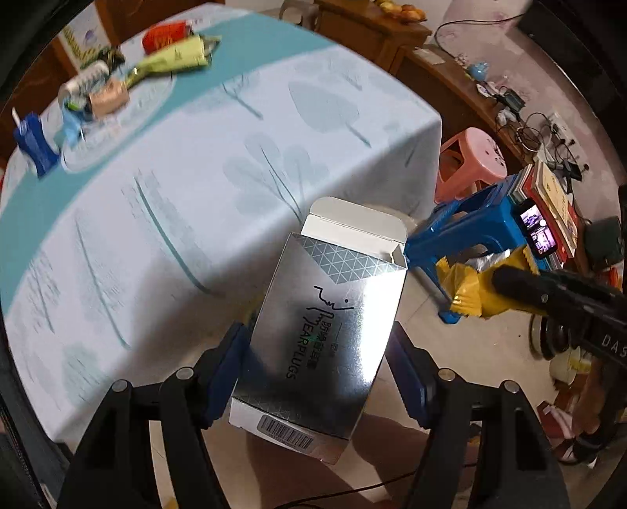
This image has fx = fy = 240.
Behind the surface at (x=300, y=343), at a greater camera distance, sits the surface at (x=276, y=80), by 11.1 centimeters.
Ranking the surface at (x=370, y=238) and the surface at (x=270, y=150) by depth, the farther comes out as the surface at (x=270, y=150).
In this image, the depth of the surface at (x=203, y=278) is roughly 16.3 centimeters.
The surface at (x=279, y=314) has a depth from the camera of 10.2 centimeters.
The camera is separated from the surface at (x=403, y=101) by 21.9 centimeters.
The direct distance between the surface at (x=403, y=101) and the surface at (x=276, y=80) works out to 14.6 centimeters.
